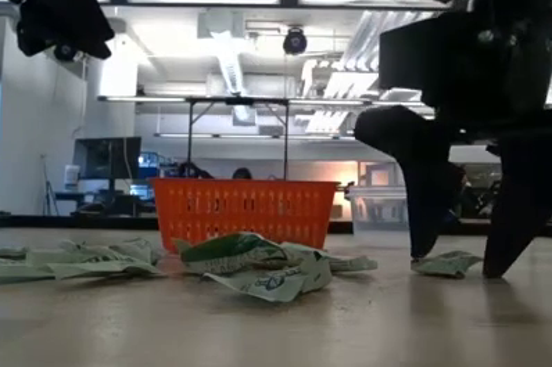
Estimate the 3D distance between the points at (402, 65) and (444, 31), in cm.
2.8
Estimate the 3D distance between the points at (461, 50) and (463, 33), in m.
0.008
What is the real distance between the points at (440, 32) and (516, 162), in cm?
7.8
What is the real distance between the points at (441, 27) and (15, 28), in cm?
39.7
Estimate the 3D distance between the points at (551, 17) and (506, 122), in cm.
7.1
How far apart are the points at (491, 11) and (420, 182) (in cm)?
11.5
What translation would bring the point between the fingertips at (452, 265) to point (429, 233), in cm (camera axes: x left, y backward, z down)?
0.5, -2.4, -1.5
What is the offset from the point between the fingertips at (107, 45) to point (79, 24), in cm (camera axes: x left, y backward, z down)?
3.3, -1.9, -2.5
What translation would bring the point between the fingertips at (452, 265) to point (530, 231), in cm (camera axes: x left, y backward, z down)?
-3.2, 2.3, -2.3
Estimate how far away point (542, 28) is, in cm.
26.1
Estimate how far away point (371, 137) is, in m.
0.324
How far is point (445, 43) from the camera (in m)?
0.221
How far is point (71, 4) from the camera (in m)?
0.377
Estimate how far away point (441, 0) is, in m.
0.283
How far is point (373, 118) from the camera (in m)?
0.328
